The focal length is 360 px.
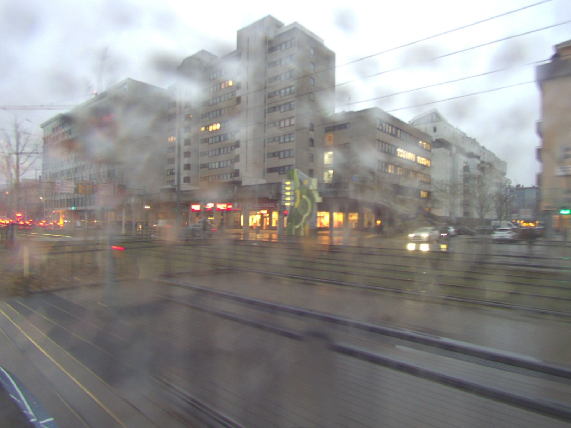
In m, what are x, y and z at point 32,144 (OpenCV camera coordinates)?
(-11.68, -3.13, 16.95)

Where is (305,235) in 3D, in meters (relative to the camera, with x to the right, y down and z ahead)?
(2.52, 2.59, 43.85)

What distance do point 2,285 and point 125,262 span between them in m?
5.54

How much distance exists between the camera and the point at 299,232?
146 ft

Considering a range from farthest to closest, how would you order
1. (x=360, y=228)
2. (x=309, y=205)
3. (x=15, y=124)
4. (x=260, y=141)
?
1. (x=260, y=141)
2. (x=360, y=228)
3. (x=309, y=205)
4. (x=15, y=124)

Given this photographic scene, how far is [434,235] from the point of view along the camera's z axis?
111 feet

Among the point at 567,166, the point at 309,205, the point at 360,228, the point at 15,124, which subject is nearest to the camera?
the point at 15,124

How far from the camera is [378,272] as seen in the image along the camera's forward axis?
1084 centimetres

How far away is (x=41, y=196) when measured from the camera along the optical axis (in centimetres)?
5200

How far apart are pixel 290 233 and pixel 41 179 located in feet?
120

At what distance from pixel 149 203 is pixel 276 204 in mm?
24141

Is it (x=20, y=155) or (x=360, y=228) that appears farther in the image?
(x=360, y=228)

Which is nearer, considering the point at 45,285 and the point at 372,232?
the point at 45,285

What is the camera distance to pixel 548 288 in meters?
8.28

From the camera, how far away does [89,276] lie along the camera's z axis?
28.7 feet

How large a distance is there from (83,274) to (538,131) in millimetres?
43926

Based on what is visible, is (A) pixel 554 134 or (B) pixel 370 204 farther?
(B) pixel 370 204

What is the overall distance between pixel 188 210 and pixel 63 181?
18953 mm

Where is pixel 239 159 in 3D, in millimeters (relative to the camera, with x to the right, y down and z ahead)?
(-8786, -10086, 68726)

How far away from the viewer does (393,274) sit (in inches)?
415

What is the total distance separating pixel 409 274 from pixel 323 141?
194 feet

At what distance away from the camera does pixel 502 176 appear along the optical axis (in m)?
32.7

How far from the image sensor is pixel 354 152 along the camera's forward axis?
6271cm
